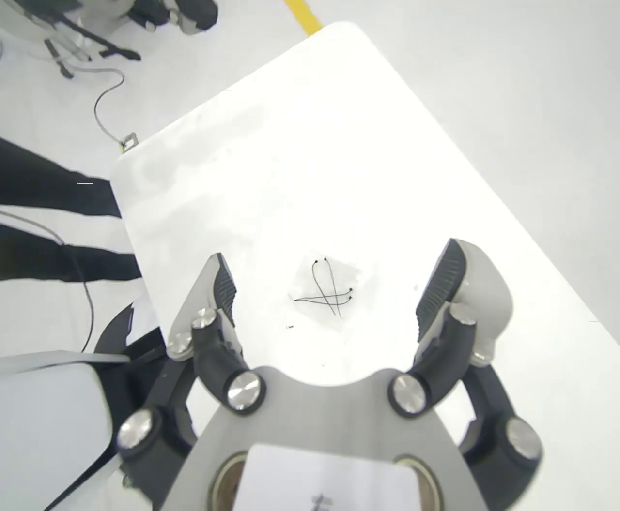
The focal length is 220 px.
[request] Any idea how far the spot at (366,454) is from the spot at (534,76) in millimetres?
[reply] 1312
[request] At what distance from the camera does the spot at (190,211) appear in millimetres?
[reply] 412
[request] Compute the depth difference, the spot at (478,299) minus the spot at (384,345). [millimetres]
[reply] -244
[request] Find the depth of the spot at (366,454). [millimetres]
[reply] 47
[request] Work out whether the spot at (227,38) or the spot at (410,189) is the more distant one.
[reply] spot at (227,38)
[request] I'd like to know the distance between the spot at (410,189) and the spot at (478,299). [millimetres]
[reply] 308
